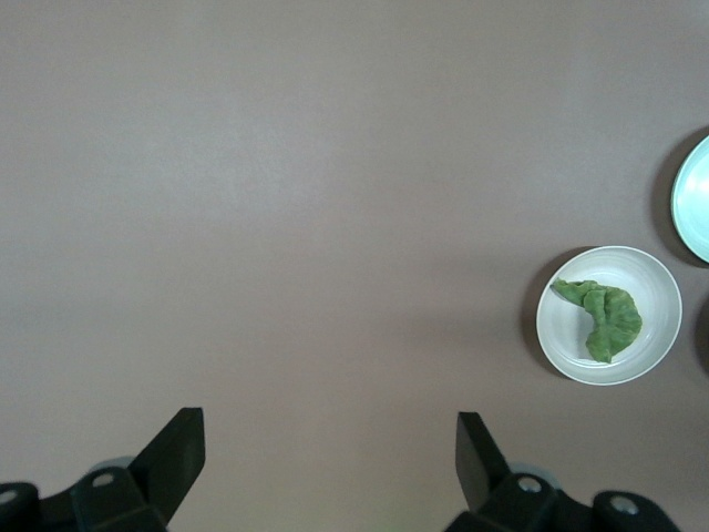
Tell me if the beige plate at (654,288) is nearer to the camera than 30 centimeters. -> No.
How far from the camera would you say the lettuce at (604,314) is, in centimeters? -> Around 59.6 centimeters.
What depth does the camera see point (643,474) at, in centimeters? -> Around 65.0 centimeters.
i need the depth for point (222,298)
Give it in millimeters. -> Around 624 millimeters.
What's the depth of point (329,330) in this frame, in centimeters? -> Around 62.8 centimeters.
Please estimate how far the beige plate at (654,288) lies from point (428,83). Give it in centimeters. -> Around 42.2 centimeters.
